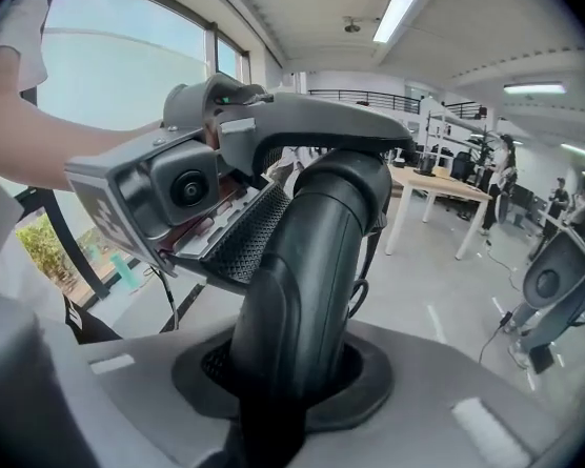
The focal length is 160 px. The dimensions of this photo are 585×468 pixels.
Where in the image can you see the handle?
(310, 243)

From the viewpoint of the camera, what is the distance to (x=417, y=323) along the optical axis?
2.755ft

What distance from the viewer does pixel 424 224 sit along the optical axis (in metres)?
1.96

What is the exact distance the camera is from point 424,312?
0.89m

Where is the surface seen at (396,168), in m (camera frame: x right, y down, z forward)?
(1.146, -0.713, 1.529)

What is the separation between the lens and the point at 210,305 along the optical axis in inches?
41.77

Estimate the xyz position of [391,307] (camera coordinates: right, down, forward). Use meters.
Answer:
(0.705, 0.516, 0.977)

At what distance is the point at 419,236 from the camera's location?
171.6cm

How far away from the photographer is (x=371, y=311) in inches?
38.11

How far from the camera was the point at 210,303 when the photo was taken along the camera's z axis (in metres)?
1.08

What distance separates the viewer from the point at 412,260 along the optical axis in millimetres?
1372
